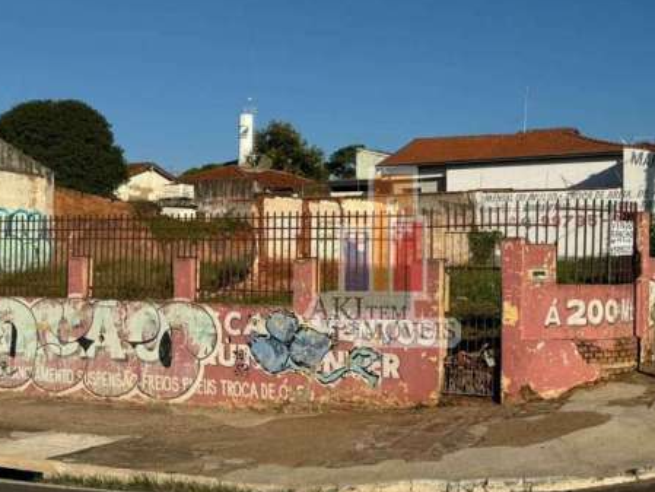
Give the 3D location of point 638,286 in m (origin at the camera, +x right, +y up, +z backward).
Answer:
(4.40, -0.58, -12.49)

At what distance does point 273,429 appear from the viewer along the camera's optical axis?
11.6 metres

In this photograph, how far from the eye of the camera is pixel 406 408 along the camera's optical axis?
12116 mm

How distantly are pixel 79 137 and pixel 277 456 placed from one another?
42375 millimetres

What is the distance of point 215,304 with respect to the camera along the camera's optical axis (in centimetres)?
1328

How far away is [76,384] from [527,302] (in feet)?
23.9

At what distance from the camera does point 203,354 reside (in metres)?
13.3

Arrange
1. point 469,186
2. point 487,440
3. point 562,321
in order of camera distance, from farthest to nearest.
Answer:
point 469,186
point 562,321
point 487,440

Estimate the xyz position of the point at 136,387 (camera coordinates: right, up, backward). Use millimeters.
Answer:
(-2919, -2167, -13900)

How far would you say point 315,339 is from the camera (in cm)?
1265

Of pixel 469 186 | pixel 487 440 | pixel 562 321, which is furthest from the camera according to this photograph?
pixel 469 186

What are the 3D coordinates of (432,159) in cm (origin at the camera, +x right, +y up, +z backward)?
(495, 405, -4206)

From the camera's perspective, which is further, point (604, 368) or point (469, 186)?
point (469, 186)

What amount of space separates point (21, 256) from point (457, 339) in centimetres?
756

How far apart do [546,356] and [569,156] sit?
87.8ft

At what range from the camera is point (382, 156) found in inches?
1952

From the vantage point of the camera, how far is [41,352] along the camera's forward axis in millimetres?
14726

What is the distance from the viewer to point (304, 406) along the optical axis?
1265 centimetres

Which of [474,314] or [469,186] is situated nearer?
[474,314]

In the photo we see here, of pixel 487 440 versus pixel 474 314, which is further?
pixel 474 314

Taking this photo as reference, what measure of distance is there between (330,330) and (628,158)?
62.0 feet

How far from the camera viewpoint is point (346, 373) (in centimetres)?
1248

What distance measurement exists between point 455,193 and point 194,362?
18473 mm
